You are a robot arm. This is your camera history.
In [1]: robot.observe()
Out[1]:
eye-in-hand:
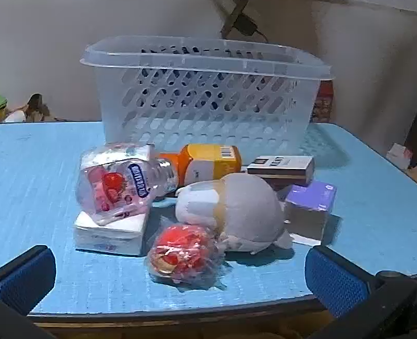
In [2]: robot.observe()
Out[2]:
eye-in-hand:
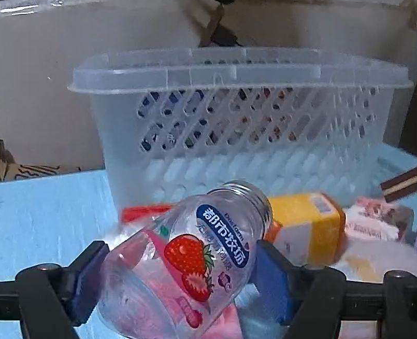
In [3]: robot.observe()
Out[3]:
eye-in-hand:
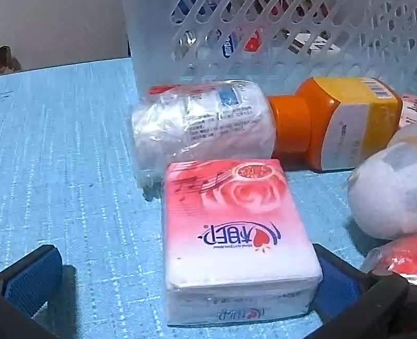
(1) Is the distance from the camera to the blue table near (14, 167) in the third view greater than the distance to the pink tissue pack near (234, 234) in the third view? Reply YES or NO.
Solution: YES
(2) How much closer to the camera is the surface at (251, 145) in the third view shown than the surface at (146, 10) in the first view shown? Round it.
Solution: 0.91 m
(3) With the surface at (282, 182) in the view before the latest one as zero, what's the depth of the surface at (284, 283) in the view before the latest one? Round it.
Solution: -0.20 m
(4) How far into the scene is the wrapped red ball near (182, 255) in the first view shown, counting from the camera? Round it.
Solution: 0.26 m
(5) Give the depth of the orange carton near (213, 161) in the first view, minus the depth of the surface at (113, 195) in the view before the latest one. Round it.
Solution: 0.05 m
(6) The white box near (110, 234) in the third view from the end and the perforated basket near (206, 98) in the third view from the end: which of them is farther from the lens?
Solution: the perforated basket
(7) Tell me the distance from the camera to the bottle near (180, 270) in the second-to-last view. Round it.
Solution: 0.12 m
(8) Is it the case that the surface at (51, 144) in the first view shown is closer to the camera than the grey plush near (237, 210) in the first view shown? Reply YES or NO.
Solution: NO
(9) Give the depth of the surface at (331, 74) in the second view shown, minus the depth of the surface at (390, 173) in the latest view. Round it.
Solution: 0.13 m
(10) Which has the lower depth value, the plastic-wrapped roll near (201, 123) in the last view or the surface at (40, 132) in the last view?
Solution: the plastic-wrapped roll near (201, 123) in the last view
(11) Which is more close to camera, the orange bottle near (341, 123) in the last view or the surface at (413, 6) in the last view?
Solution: the orange bottle near (341, 123) in the last view
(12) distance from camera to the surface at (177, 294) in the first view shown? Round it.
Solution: 0.26 m
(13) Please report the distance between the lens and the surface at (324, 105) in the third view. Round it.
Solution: 0.19 m
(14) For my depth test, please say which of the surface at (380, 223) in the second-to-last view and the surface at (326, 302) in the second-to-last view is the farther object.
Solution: the surface at (380, 223) in the second-to-last view
